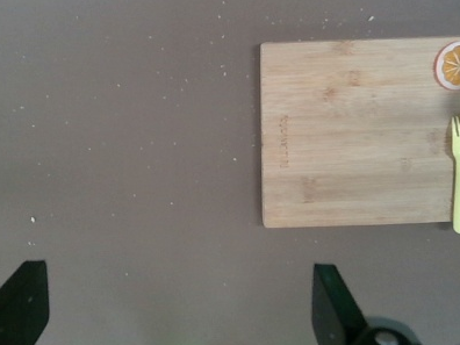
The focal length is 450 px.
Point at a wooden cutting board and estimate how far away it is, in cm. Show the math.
Position in the image: (357, 114)
Endpoints: (399, 39), (405, 222)
Span in pixels = sqrt((405 - 399)**2 + (222 - 39)**2) = 183 px
True span ~ 23.6 cm
Distance = focal length * true span / span in pixels = 450 * 23.6 / 183 = 58.0 cm
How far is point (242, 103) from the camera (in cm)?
55.9
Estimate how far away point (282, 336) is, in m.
0.642
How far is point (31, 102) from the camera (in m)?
0.562
